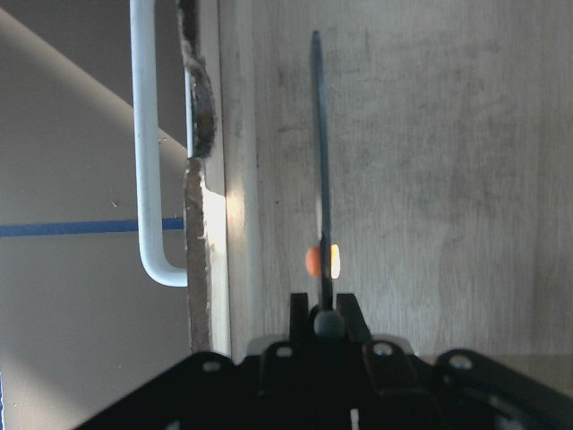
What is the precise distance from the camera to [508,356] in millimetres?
235

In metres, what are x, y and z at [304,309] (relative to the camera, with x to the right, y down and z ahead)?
(0.004, 0.031, 0.138)

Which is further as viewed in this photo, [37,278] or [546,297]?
[37,278]

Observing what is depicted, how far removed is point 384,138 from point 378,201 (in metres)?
0.035

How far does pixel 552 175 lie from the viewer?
0.745 ft

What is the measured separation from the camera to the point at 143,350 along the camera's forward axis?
357 millimetres

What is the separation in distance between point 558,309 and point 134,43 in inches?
10.49

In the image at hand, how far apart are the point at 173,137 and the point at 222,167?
16.8 centimetres

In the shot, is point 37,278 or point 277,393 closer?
point 277,393

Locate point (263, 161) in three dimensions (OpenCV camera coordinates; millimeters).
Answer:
(-17, -30, 242)

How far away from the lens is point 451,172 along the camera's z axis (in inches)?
9.11

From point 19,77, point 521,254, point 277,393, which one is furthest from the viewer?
point 19,77

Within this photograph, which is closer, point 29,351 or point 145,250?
point 145,250

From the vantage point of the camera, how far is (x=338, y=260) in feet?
0.786

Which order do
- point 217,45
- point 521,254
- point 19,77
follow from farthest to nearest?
point 19,77 > point 521,254 > point 217,45

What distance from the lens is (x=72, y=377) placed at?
0.357 metres

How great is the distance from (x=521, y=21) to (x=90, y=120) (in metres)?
0.318

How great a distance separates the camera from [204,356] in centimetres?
10.5

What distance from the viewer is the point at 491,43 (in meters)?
0.227

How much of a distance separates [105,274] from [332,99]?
0.245 metres

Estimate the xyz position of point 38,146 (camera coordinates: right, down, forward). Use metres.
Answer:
(-0.213, -0.057, 0.349)

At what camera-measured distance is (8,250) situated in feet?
1.157

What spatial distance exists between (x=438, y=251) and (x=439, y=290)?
0.073 feet
